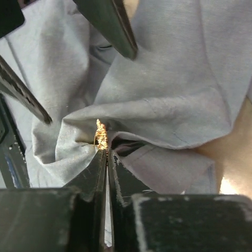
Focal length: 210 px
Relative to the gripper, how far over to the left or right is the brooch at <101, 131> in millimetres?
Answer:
Estimate: 5 millimetres left.
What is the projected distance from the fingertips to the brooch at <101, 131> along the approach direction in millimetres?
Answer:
I'd say 16 millimetres.
